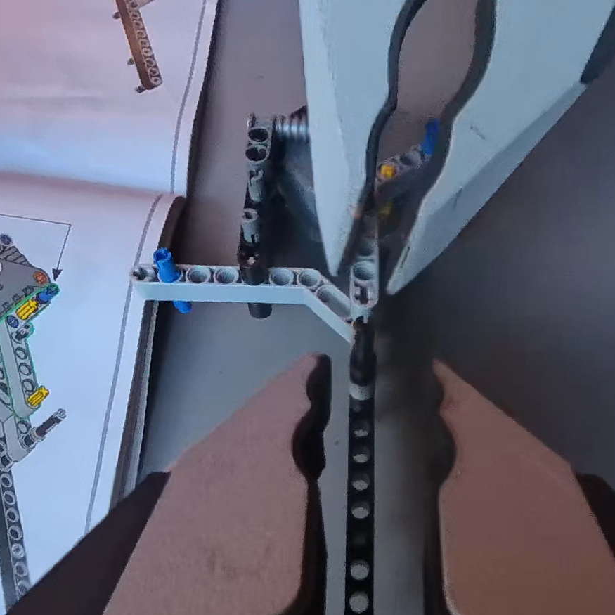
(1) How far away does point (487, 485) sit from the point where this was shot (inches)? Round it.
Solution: 3 in
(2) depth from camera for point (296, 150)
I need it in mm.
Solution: 197 mm
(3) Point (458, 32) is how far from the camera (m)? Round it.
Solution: 0.26 m
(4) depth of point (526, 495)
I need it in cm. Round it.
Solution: 8 cm
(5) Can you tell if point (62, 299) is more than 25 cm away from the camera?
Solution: no
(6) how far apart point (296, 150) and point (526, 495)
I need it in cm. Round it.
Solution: 14 cm
